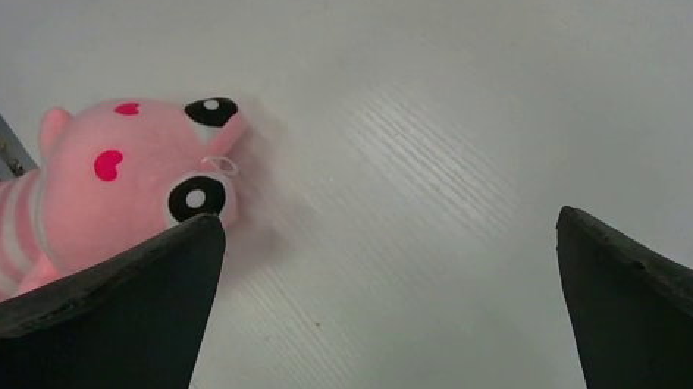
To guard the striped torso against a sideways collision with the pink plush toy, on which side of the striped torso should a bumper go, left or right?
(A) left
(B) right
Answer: B
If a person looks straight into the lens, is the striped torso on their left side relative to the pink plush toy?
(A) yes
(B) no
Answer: B
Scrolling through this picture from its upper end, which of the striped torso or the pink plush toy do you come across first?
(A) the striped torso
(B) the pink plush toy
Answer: B
